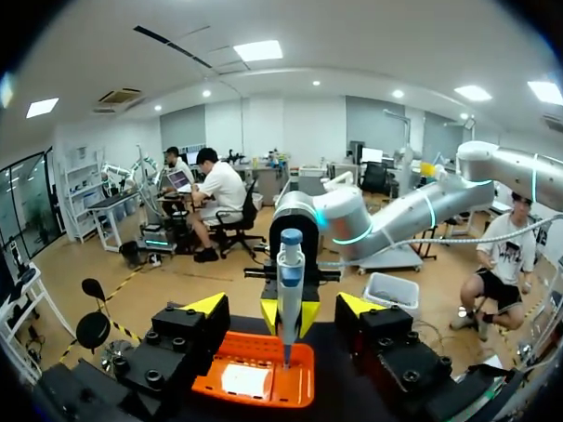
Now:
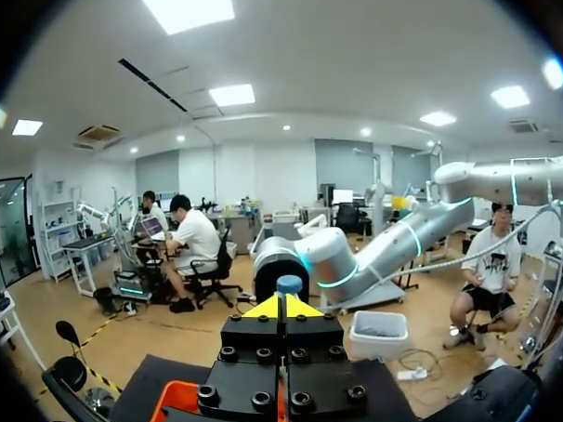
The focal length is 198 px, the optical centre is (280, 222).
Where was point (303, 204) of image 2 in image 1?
[331, 159]
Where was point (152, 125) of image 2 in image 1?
[176, 82]
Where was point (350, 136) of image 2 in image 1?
[382, 96]
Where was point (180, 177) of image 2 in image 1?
[207, 130]
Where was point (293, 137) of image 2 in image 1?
[323, 92]
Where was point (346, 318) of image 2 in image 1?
[362, 277]
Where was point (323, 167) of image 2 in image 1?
[354, 124]
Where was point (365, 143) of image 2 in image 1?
[397, 105]
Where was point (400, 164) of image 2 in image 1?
[432, 131]
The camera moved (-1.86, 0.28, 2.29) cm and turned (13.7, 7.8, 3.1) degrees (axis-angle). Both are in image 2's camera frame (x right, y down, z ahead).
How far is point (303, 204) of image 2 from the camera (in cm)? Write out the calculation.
In image 1: (331, 159)
Lens distortion: small
With the camera's turn undone = (331, 159) rotated by (-13.7, -7.8, -3.1) degrees = (299, 207)
Shift in x = 299 − 303 = -4 px, too small to triangulate
Depth ≈ 510.5 cm
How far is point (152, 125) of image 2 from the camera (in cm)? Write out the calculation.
In image 1: (176, 82)
Lens distortion: too large to triangulate
Depth ≈ 279.4 cm
